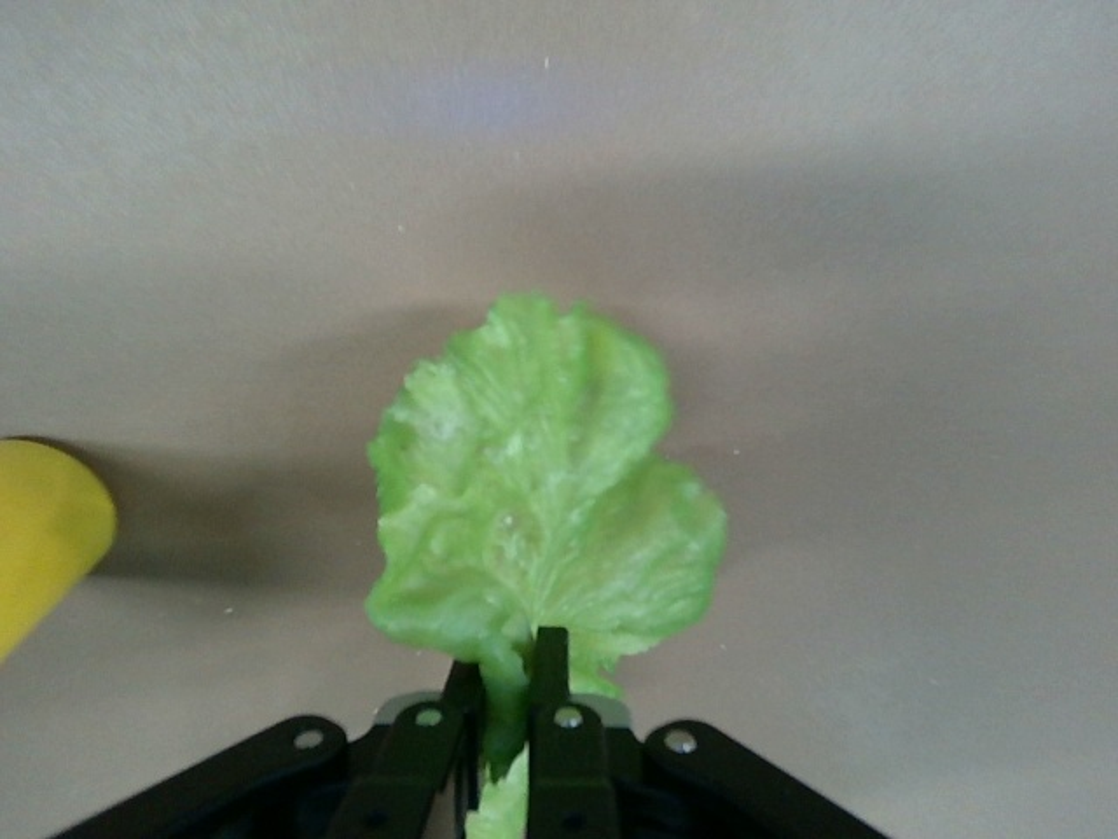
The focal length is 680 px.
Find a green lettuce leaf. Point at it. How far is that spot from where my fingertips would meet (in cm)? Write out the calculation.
Where the fingertips would meet: pixel (518, 668), depth ~ 16.4 cm
Green lettuce leaf: pixel (533, 507), depth ~ 14.9 cm
Forward = object depth - fingertip depth = 14.9 - 16.4 = -1.5 cm
Right of the fingertips ~ 0.4 cm
Down from the fingertips ~ -4.1 cm
Straight-line distance = sqrt(forward**2 + right**2 + down**2) = sqrt((-1.5)**2 + 0.4**2 + (-4.1)**2) = 4.4 cm
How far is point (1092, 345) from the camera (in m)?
0.220
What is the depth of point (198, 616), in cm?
22.6
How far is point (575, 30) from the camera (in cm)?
17.1
